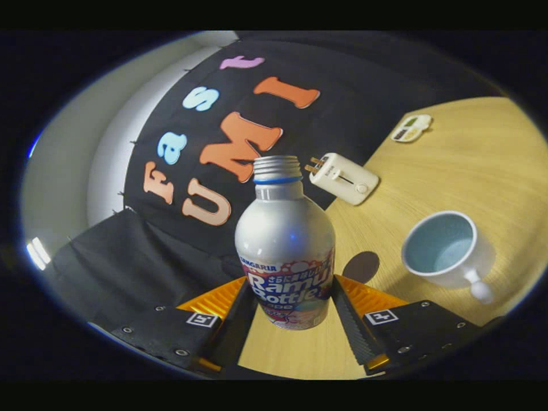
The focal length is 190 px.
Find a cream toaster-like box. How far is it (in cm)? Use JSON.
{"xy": [343, 178], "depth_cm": 49.6}
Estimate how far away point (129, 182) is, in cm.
114.0
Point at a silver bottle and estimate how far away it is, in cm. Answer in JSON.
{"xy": [286, 245], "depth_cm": 9.9}
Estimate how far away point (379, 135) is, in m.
0.680
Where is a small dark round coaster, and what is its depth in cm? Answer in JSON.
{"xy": [361, 266], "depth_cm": 35.3}
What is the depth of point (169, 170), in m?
1.016
